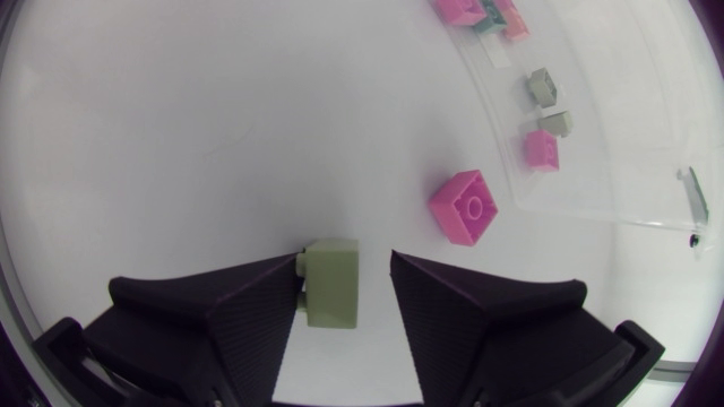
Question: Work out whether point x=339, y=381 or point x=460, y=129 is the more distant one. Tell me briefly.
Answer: Point x=460, y=129, I'd say.

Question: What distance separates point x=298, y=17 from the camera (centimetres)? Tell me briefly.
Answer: Estimated at 12.0 centimetres.

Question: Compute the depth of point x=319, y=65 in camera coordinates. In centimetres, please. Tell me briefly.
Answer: 12.4 centimetres.

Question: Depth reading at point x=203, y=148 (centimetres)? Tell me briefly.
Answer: Maybe 10.1 centimetres.

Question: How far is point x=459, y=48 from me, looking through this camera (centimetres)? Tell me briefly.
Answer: Estimated at 16.9 centimetres.

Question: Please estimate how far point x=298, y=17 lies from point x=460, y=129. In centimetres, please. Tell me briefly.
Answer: ~12.5 centimetres

